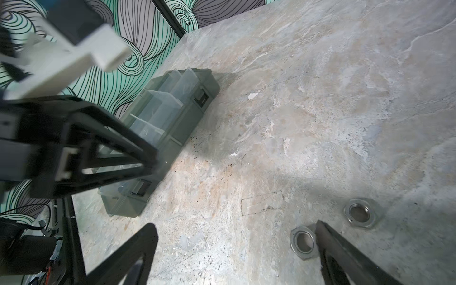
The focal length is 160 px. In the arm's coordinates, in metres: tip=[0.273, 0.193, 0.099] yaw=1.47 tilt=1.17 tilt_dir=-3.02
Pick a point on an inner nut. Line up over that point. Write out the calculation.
Inner nut: pixel (303, 243)
Spot straight below the gripper: (276, 246)
Error right in the picture ≈ 0.026 m
Error up in the picture ≈ 0.002 m
Picture right, in the arm's axes = (cos(yaw), sin(yaw)) = (cos(1.47), sin(1.47)) = (0.101, 0.995)
Picture up, in the arm's axes = (-sin(yaw), cos(yaw)) = (-0.995, 0.101)
Move = error right × picture right + error up × picture up = 0.026 × (0.101, 0.995) + 0.002 × (-0.995, 0.101) = (0.001, 0.026) m
New position = tip + move = (0.273, 0.193) + (0.001, 0.026) = (0.274, 0.219) m
Distance to move = √(0.001² + 0.026²) = 0.026 m
Lined up before moving (within 0.02 m)? 0.026 ≥ 0.02, so no
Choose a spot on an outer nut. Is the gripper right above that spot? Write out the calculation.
Outer nut: pixel (360, 212)
Spot straight below the gripper: (276, 246)
Error right in the picture ≈ 0.079 m
Error up in the picture ≈ 0.018 m
Picture right, in the arm's axes = (cos(yaw), sin(yaw)) = (cos(1.47), sin(1.47)) = (0.101, 0.995)
Picture up, in the arm's axes = (-sin(yaw), cos(yaw)) = (-0.995, 0.101)
Move = error right × picture right + error up × picture up = 0.079 × (0.101, 0.995) + 0.018 × (-0.995, 0.101) = (-0.010, 0.080) m
New position = tip + move = (0.273, 0.193) + (-0.010, 0.080) = (0.263, 0.273) m
Distance to move = √((-0.010)² + 0.080²) = 0.081 m
Lined up (within 0.02 m)? 0.081 ≥ 0.02, so no
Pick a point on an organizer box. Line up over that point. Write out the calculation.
Organizer box: pixel (177, 133)
Spot straight below the gripper: (276, 246)
Error right in the picture ≈ -0.152 m
Error up in the picture ≈ 0.178 m
Picture right, in the arm's axes = (cos(yaw), sin(yaw)) = (cos(1.47), sin(1.47)) = (0.101, 0.995)
Picture up, in the arm's axes = (-sin(yaw), cos(yaw)) = (-0.995, 0.101)
Move = error right × picture right + error up × picture up = -0.152 × (0.101, 0.995) + 0.178 × (-0.995, 0.101) = (-0.192, -0.133) m
New position = tip + move = (0.273, 0.193) + (-0.192, -0.133) = (0.081, 0.060) m
Distance to move = √((-0.192)² + (-0.133)²) = 0.234 m
Lined up before moving (within 0.02 m)? 0.234 ≥ 0.02, so no
